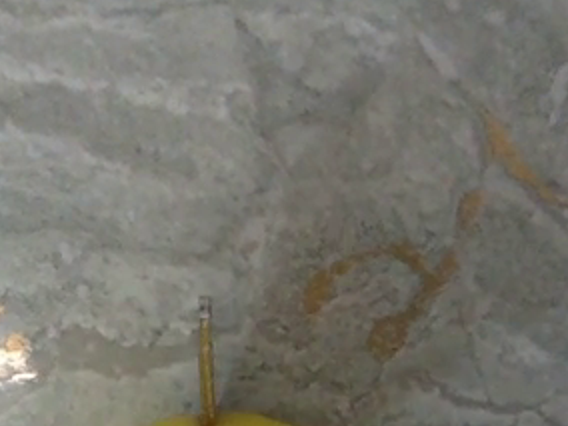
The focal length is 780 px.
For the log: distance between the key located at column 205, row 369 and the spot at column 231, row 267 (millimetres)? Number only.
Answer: 13
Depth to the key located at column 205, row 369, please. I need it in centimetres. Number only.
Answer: 9.4
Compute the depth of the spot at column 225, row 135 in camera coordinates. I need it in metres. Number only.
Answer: 0.088
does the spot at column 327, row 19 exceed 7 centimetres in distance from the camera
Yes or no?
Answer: yes
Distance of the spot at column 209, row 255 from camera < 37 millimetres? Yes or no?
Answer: no
